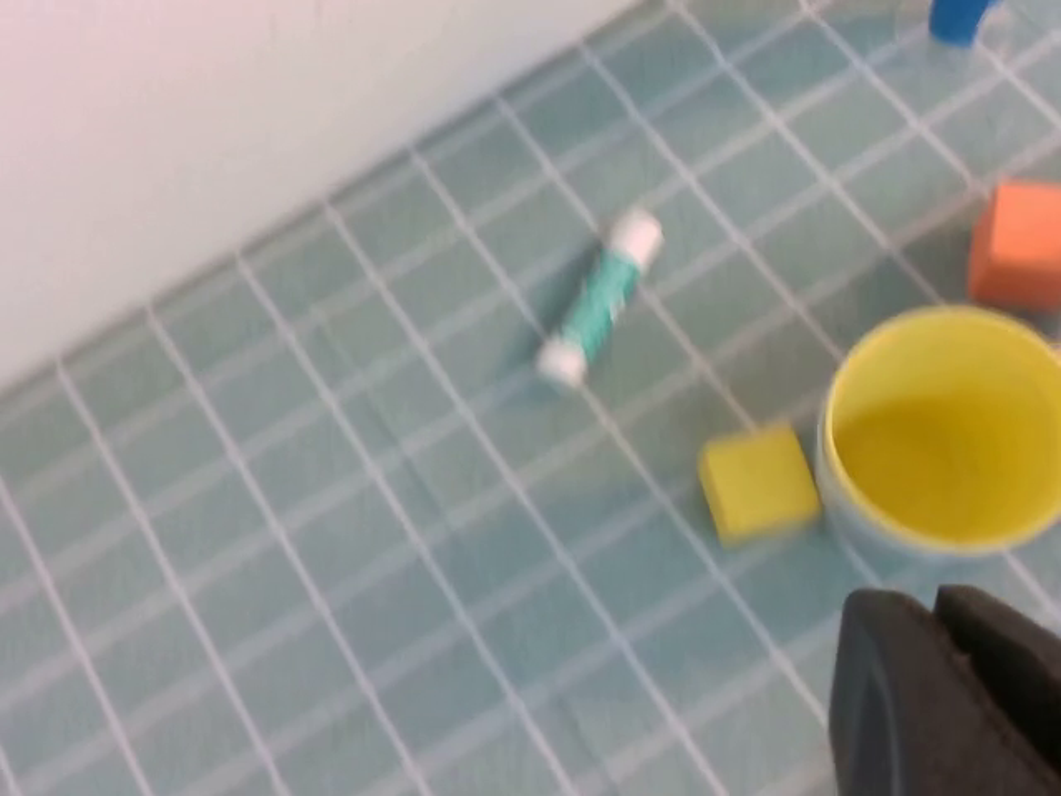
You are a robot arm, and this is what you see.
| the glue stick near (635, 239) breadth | 1.8 cm |
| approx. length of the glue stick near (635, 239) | 8.8 cm |
